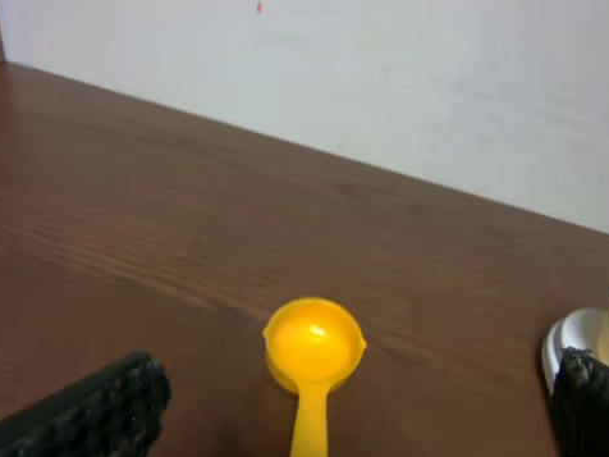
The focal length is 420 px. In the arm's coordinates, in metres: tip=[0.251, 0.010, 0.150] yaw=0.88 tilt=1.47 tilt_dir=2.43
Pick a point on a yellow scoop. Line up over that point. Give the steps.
Yellow scoop: pixel (314, 339)
Where the gripper would land: below the picture
Offset right in the picture ≈ 0.005 m
Offset up in the picture ≈ 0.153 m
Picture right, in the arm's axes = (cos(yaw), sin(yaw)) = (cos(0.88), sin(0.88)) = (0.637, 0.771)
Picture up, in the arm's axes = (-sin(yaw), cos(yaw)) = (-0.771, 0.637)
Move = offset right × picture right + offset up × picture up = 0.005 × (0.637, 0.771) + 0.153 × (-0.771, 0.637) = (-0.115, 0.101) m
Goal = tip + move = (0.251, 0.010) + (-0.115, 0.101) = (0.136, 0.111) m
Length of the move = √((-0.115)² + 0.101²) = 0.153 m
Already lined up (within 0.02 m)? 0.153 ≥ 0.02, so no
